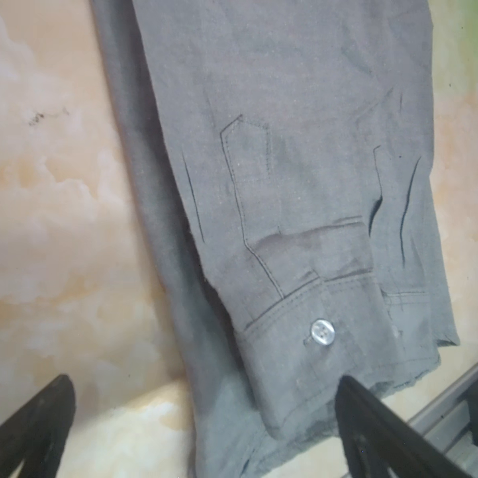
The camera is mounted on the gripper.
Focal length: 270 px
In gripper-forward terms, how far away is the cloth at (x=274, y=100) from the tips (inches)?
4.1 inches.
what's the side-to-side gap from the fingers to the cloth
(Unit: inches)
Right: 1.7 inches.
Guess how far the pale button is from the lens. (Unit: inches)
5.5 inches.
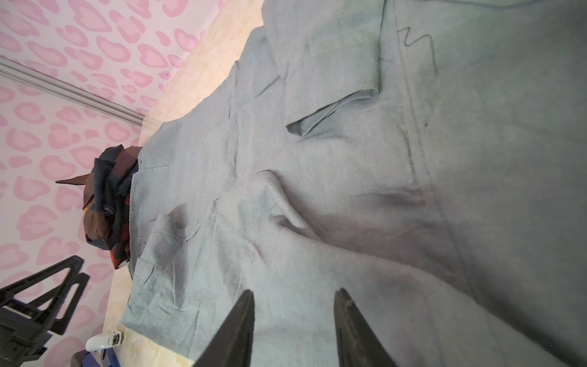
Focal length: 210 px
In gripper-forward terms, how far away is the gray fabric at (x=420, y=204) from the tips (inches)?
1.6 inches.
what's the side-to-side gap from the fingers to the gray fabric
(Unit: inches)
Right: 3.0 inches.
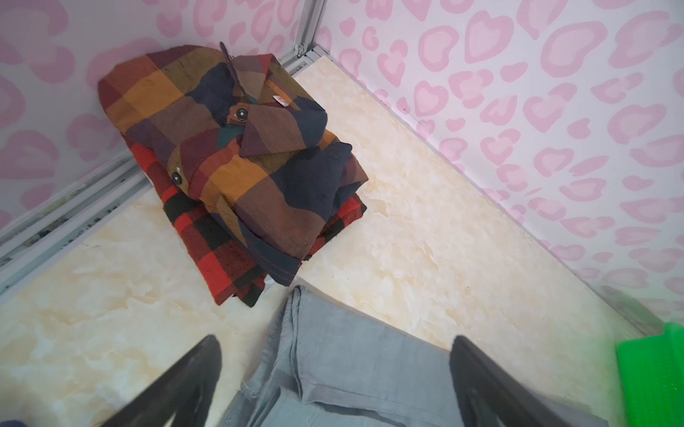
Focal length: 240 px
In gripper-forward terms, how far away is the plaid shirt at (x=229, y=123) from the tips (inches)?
8.7 inches.
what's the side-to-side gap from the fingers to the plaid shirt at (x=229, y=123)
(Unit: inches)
Left: 4.4 inches.
